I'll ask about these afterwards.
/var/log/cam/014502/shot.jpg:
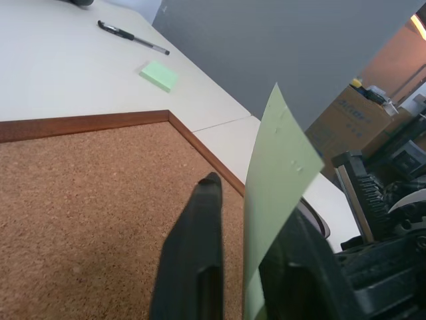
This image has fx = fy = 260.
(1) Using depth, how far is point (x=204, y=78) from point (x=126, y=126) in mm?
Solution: Approximately 355 mm.
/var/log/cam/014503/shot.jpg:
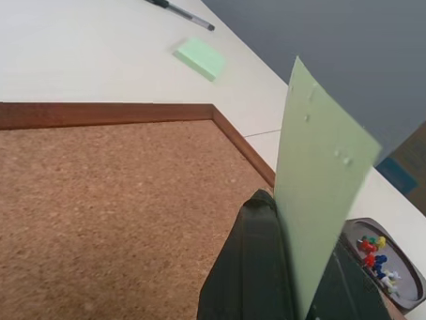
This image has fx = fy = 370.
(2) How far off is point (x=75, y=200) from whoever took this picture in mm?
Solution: Approximately 178 mm.
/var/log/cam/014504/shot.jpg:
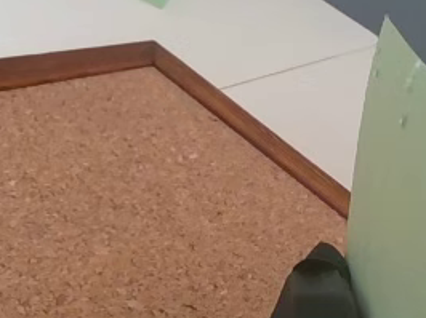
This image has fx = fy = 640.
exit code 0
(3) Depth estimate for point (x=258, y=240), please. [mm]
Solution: Approximately 238 mm.
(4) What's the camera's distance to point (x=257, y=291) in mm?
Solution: Approximately 214 mm.
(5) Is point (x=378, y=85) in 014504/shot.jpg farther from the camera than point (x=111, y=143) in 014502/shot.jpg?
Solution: No.
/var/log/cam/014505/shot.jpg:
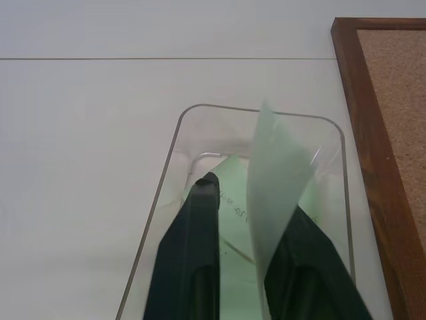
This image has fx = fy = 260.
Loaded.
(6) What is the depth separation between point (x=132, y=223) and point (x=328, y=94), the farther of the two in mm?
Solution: Approximately 46 mm.
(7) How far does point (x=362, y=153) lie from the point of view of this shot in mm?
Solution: Approximately 211 mm.
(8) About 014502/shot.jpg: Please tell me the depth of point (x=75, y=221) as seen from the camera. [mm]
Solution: Approximately 154 mm.
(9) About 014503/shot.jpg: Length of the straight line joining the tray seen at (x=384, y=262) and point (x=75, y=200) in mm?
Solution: Approximately 269 mm.
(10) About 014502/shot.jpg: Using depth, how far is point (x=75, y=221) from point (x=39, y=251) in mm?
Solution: Approximately 26 mm.
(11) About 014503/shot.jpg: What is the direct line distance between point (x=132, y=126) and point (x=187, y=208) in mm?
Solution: Approximately 70 mm.
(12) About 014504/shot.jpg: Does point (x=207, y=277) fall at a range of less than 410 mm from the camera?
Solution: Yes.
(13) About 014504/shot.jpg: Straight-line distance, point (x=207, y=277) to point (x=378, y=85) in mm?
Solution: Approximately 133 mm.
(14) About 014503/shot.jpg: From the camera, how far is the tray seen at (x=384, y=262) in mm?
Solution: Approximately 317 mm.
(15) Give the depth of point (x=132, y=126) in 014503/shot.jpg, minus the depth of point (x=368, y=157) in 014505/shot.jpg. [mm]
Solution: 44 mm.
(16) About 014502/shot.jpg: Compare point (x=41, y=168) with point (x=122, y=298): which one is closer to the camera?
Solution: Point (x=122, y=298).
